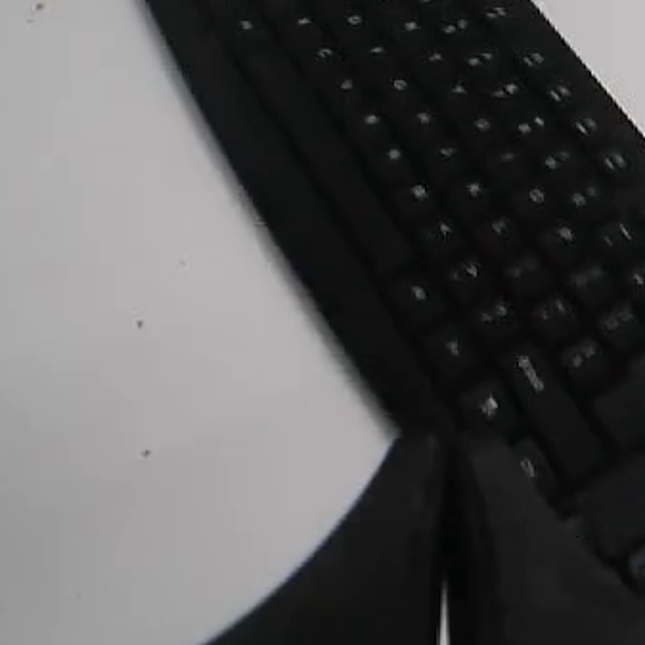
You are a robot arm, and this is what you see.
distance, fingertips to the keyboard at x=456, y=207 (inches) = 9.6
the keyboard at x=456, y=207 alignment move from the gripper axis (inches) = right by 0.4 / down by 0.9
